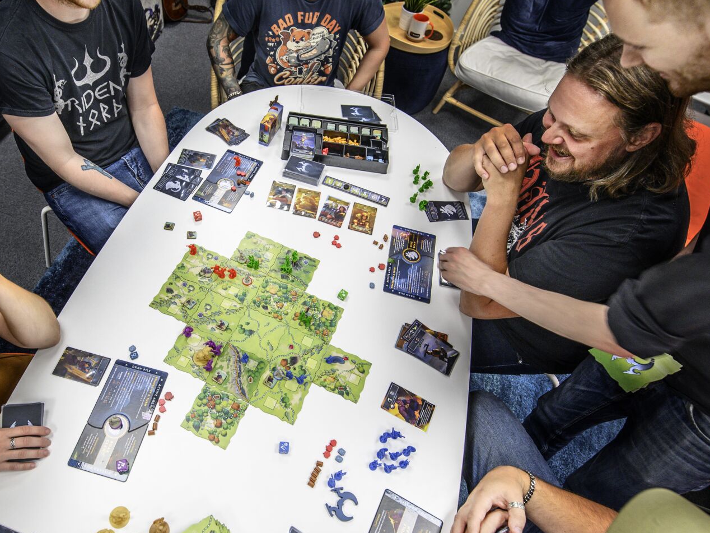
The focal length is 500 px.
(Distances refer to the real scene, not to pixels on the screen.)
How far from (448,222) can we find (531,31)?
2.20 metres

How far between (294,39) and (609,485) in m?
2.13

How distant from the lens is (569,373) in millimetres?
2137

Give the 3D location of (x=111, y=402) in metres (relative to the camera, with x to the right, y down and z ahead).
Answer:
(-0.60, 0.33, 1.13)

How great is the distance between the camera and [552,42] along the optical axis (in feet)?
11.2

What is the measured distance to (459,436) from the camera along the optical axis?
51.2 inches

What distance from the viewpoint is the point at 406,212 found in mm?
1785

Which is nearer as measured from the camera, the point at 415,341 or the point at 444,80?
the point at 415,341

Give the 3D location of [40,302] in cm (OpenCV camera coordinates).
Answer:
(-82, 10, 118)

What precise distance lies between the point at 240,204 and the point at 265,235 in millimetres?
159

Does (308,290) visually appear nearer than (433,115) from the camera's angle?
Yes

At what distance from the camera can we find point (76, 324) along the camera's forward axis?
1.24m

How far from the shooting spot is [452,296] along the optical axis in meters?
1.59

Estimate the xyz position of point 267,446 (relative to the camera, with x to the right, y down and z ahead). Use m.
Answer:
(-0.21, 0.43, 1.16)

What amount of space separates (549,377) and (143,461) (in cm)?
198

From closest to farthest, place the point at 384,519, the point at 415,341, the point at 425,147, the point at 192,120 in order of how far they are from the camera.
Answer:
the point at 384,519
the point at 415,341
the point at 425,147
the point at 192,120

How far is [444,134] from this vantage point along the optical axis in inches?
142

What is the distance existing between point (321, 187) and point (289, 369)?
726 millimetres

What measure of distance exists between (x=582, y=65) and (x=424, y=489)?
1151 mm

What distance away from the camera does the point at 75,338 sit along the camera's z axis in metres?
1.22

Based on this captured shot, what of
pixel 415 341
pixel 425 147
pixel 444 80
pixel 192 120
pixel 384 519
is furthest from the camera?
pixel 444 80

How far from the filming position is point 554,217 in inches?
61.6
